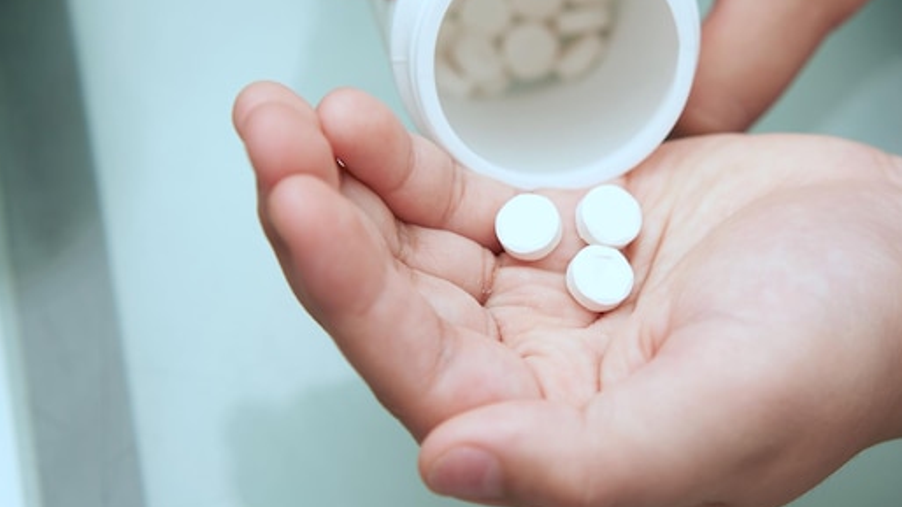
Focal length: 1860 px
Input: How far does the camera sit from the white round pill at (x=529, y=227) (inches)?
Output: I'd estimate 9.2 in.
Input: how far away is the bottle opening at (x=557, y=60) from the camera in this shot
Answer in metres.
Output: 0.272 m.
